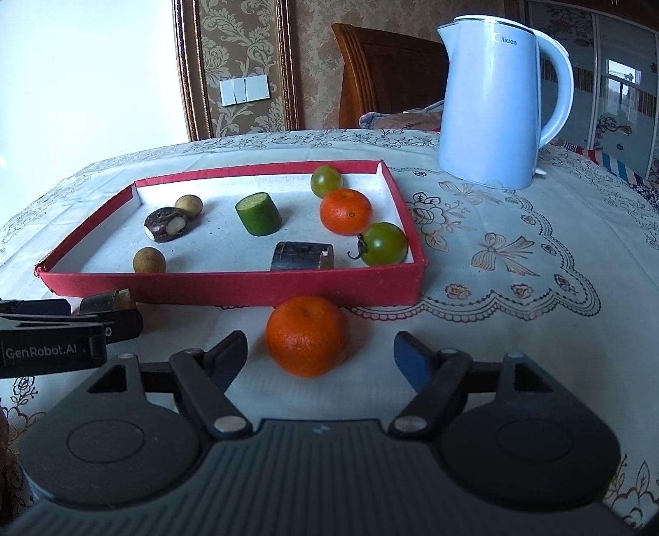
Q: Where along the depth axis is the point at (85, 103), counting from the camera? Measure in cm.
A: 67.5 cm
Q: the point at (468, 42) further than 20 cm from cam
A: yes
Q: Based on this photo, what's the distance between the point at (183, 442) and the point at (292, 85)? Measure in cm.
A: 118.4 cm
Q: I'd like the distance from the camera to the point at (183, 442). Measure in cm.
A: 4.7 cm
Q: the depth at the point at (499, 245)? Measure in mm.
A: 240 mm
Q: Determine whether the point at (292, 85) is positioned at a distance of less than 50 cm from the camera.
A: no
